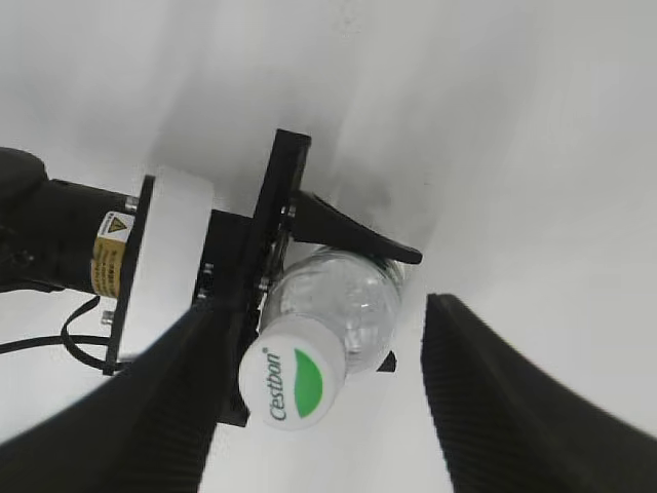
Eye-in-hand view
Question: Would you say the bottle @ [344, 298] lies more than 40 cm from where the camera is?
(a) Yes (b) No
Answer: (b) No

Question: Calculate the distance from the point at [344, 157] to the bottle @ [344, 298].
(a) 12.9 cm (b) 52.3 cm (c) 25.9 cm
Answer: (a) 12.9 cm

Question: Is it more than 17 cm from the camera to the point at [82, 70]?
(a) Yes (b) No
Answer: (a) Yes

Question: Now find how far the point at [315, 248] is from the point at [321, 449].
(a) 13.4 cm (b) 28.4 cm (c) 60.2 cm (d) 6.3 cm
Answer: (a) 13.4 cm

Question: Estimate the camera's range to the point at [321, 449].
(a) 19.9 cm (b) 33.4 cm
Answer: (b) 33.4 cm

Question: Depth estimate for the point at [315, 248], please.
(a) 31.8 cm (b) 17.0 cm
Answer: (a) 31.8 cm

Question: If I'm looking through this camera, how far away is the point at [75, 149]?
(a) 57.2 cm (b) 35.9 cm
Answer: (b) 35.9 cm

